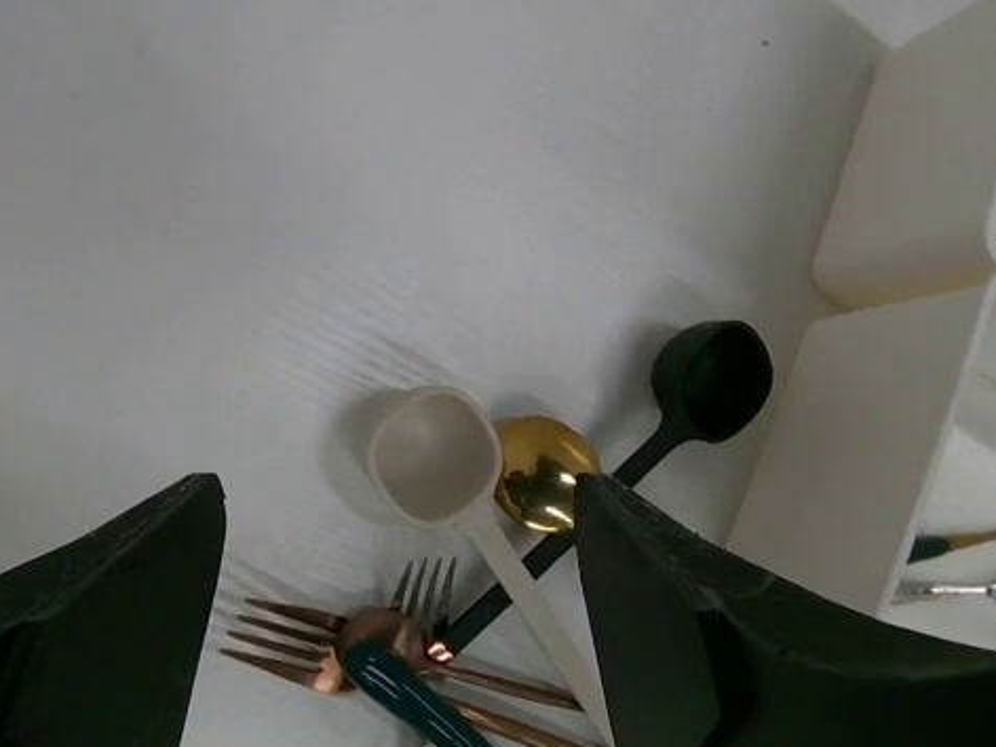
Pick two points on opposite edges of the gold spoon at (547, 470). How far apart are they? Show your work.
True size ≈ 4.2 cm
Edge pixels: (546, 530), (549, 418)
Apparent size = √((549 − 546)² + (530 − 418)²) = 112 px
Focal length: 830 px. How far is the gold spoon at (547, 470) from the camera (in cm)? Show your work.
Depth = focal length × true size ÷ apparent size = 830 × 4.2 ÷ 112 = 31.1 cm
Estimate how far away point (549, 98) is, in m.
0.327
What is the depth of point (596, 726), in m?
0.329
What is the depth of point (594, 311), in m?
0.333
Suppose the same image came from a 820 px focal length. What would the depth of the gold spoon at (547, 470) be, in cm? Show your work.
Depth = focal length × true size ÷ apparent size = 820 × 4.2 ÷ 112 = 30.8 cm
